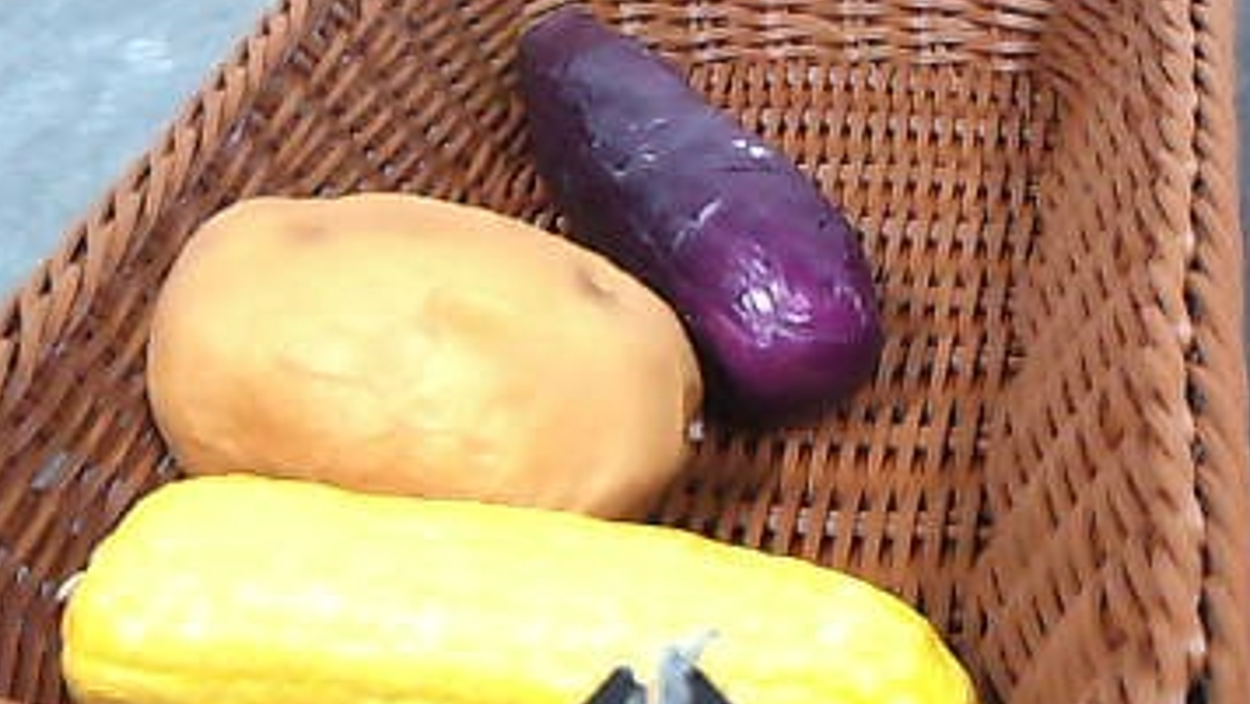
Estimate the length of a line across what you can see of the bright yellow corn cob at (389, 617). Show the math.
True size ≈ 12.6 cm
Edges: (74, 585), (969, 677)
Size in pixels = √((969 − 74)² + (677 − 585)²) = 900 px
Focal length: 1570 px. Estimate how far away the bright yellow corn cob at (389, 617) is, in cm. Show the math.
Depth = focal length × true size ÷ size in pixels = 1570 × 12.6 ÷ 900 = 22.0 cm
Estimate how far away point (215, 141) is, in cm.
29.5
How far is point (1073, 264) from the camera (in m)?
0.278
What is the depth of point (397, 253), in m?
0.245
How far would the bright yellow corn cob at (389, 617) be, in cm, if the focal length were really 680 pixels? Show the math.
Depth = focal length × true size ÷ size in pixels = 680 × 12.6 ÷ 900 = 9.5 cm
